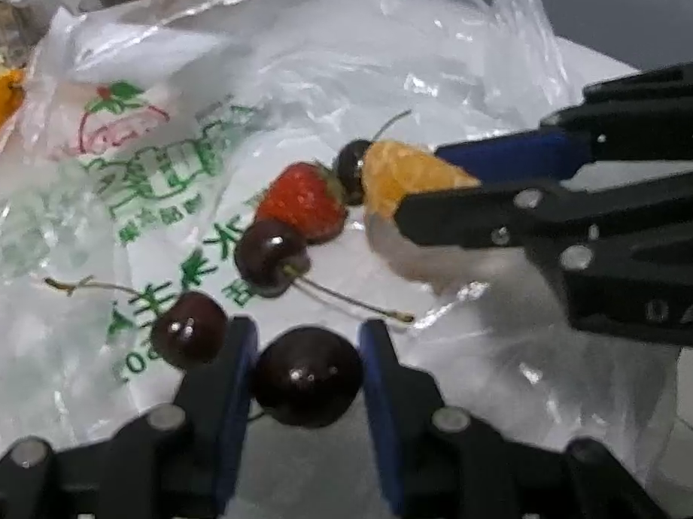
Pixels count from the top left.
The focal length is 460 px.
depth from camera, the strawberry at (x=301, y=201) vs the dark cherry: farther
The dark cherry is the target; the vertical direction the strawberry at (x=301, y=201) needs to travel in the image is down.
